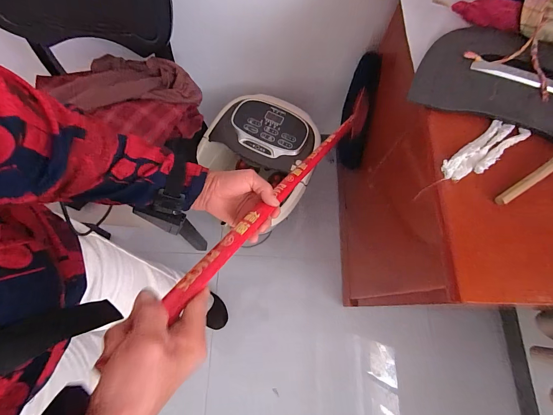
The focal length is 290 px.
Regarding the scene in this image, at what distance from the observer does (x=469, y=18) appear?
0.49 meters

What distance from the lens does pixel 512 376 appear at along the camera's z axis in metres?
1.03

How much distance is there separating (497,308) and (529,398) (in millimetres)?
362

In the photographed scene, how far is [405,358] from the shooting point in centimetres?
121.4

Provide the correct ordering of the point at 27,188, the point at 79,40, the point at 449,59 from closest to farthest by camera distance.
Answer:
1. the point at 27,188
2. the point at 449,59
3. the point at 79,40

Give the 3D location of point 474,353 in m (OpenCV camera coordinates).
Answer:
(0.731, 0.541, 1.080)

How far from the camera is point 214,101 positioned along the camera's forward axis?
99.6 cm

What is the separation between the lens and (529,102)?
0.45m

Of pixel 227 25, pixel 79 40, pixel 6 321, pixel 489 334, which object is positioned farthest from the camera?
pixel 489 334

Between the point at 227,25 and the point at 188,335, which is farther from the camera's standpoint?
the point at 227,25

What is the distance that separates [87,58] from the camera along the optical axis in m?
0.76

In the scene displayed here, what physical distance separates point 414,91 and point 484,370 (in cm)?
115.4

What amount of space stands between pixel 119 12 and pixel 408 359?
4.935 feet

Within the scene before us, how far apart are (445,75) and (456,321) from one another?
3.288 feet

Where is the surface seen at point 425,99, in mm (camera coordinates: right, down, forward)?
(225, -163, 443)

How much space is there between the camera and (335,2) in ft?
2.43

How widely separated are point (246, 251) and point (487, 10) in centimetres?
92.8

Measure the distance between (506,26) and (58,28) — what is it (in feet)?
2.98

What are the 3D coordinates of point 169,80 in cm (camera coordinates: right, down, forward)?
(-25.6, -30.5, 69.9)

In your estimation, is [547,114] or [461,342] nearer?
[547,114]

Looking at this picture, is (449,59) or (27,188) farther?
(449,59)

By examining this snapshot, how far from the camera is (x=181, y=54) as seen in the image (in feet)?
2.97

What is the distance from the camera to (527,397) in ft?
3.41
